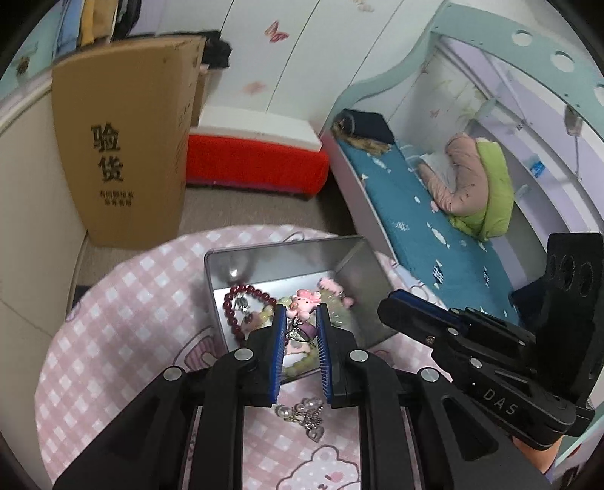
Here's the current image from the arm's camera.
How far does the pink charm at pixel (303, 302) lie from the point of view of this shot in inches?
Answer: approx. 5.4 in
How far does the tin at pixel (364, 271) lie from the point of view of this shot in inches?
Answer: approx. 8.6 in
How far does the point at (435, 166) lie from the point of view of this shot in inches?
Answer: approx. 49.2 in
How far does the point at (456, 116) lie from the point of view of this shot in inches?
Answer: approx. 52.0 in
How far does the point at (310, 111) lie from the point of view of this shot in inches?
Answer: approx. 49.3 in
How far does the point at (237, 308) lie from the point of view of this shot in inches?
Answer: approx. 7.7 in
Out of the point at (124, 130) and the point at (357, 85), which is closer in?
Answer: the point at (124, 130)
